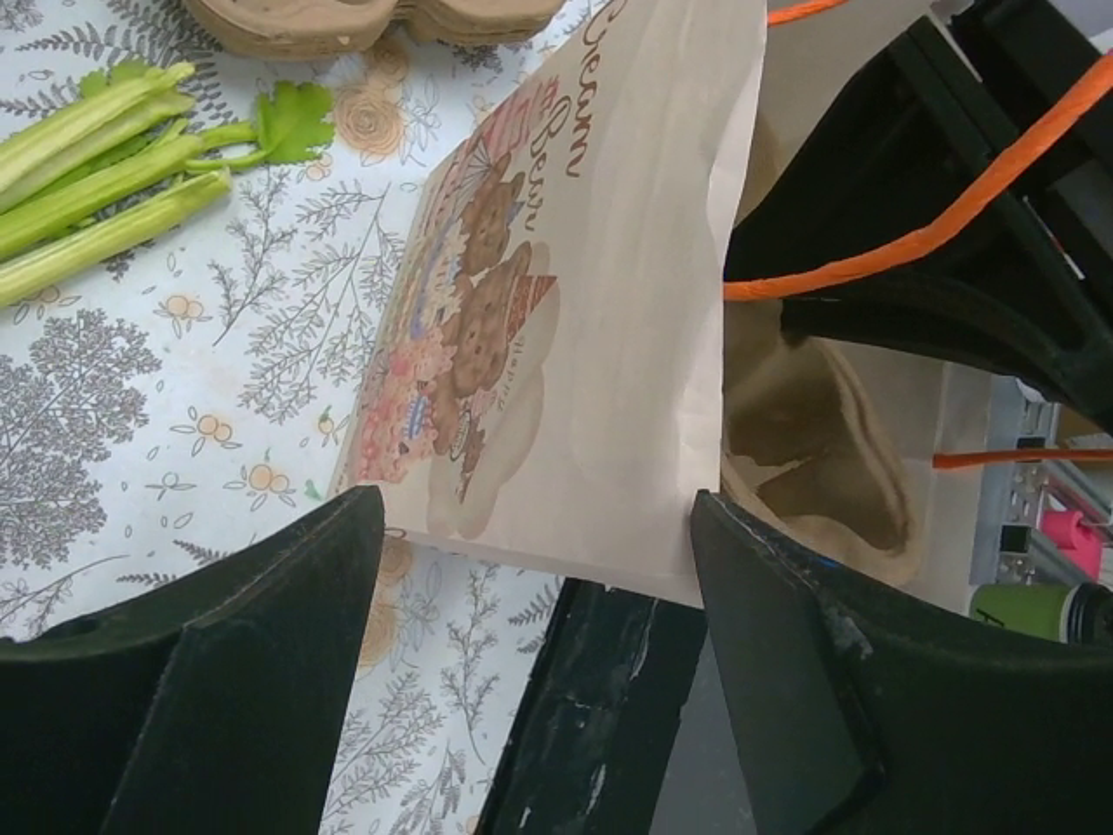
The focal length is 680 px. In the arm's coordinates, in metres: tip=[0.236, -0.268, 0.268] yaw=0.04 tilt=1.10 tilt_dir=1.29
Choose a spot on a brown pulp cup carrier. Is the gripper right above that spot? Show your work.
Brown pulp cup carrier: pixel (275, 30)
Where the gripper would land: (295, 511)
Gap right in the image ≈ -0.035 m
Gap up in the image ≈ 0.218 m
Image right, in the arm's axes = (cos(yaw), sin(yaw)) = (cos(0.04), sin(0.04)) = (0.999, 0.040)
Image up, in the arm's axes = (-sin(yaw), cos(yaw)) = (-0.040, 0.999)
Move = gap right · image right + gap up · image up = -0.035 · (0.999, 0.040) + 0.218 · (-0.040, 0.999) = (-0.044, 0.216) m
New position = tip + move = (0.236, -0.268) + (-0.044, 0.216) = (0.192, -0.052) m
Length of the move = √((-0.044)² + 0.216²) = 0.220 m
Lined up (within 0.02 m)? 0.220 ≥ 0.02, so no
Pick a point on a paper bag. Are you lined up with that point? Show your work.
Paper bag: pixel (534, 427)
Where the gripper would land: (295, 511)
Gap right in the image ≈ 0.021 m
Gap up in the image ≈ 0.023 m
Image right, in the arm's axes = (cos(yaw), sin(yaw)) = (cos(0.04), sin(0.04)) = (0.999, 0.040)
Image up, in the arm's axes = (-sin(yaw), cos(yaw)) = (-0.040, 0.999)
Move = gap right · image right + gap up · image up = 0.021 · (0.999, 0.040) + 0.023 · (-0.040, 0.999) = (0.020, 0.024) m
New position = tip + move = (0.236, -0.268) + (0.020, 0.024) = (0.256, -0.244) m
Length of the move = √(0.020² + 0.024²) = 0.031 m
Lined up (within 0.02 m)? 0.031 ≥ 0.02, so no
